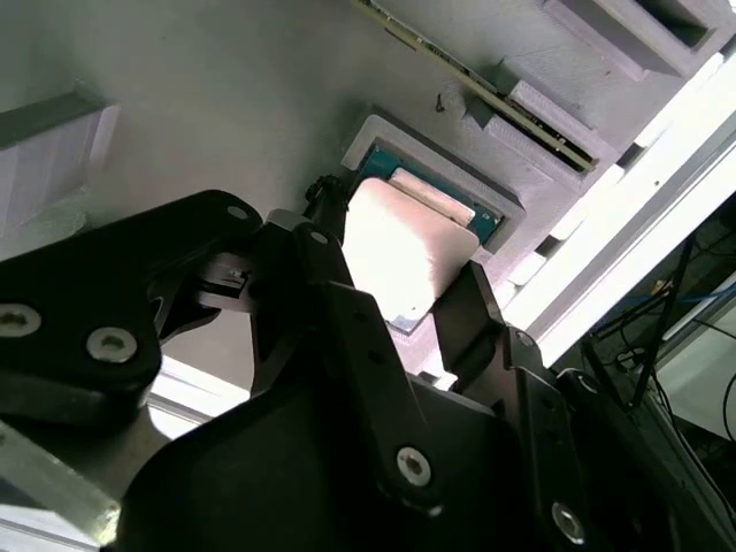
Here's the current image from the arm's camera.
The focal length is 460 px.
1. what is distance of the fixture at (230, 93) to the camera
Roughly 13.8 cm
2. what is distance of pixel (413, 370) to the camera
Roughly 19.6 cm
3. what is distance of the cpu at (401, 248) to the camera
Roughly 14.6 cm
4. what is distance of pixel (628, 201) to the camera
Roughly 15.8 cm
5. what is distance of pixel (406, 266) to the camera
Roughly 14.9 cm
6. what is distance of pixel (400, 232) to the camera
Roughly 14.3 cm
